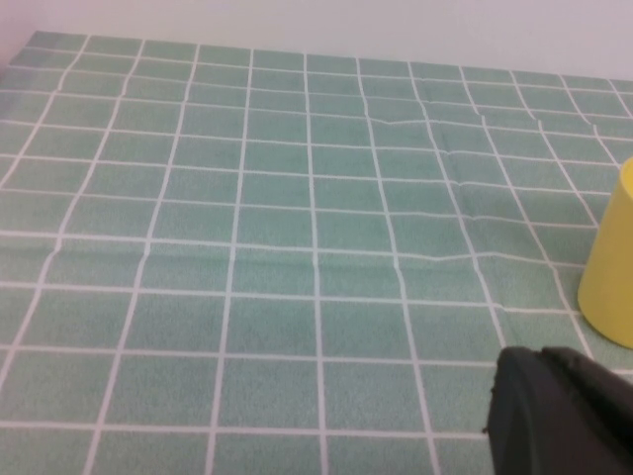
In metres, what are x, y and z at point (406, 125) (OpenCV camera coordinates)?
(0.080, -0.101, 0.503)

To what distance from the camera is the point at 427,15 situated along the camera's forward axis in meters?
0.584

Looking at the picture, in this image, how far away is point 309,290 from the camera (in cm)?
34.3

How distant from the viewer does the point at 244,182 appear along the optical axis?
42.5 centimetres

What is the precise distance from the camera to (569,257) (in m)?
0.377

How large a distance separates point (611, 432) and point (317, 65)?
0.547 m

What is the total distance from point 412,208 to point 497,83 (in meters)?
0.237

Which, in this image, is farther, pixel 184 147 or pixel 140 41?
pixel 140 41

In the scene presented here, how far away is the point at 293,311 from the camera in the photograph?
330mm

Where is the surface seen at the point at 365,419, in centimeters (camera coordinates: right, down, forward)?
(2.6, 8.1, 28.0)

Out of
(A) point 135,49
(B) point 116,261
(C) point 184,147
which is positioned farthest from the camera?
(A) point 135,49

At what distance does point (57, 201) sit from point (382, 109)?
277 millimetres

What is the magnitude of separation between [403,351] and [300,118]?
258mm

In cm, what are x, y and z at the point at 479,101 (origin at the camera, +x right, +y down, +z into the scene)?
(15.2, -13.0, 54.4)

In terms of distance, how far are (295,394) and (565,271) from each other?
189 mm

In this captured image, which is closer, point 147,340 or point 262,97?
point 147,340

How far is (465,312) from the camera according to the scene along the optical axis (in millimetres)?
337

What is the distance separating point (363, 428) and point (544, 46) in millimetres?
476

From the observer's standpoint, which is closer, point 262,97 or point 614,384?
point 614,384

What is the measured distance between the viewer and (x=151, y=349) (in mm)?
304

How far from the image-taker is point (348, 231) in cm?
38.7

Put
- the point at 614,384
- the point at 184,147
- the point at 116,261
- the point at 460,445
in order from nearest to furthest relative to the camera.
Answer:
1. the point at 614,384
2. the point at 460,445
3. the point at 116,261
4. the point at 184,147

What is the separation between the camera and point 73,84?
528 mm
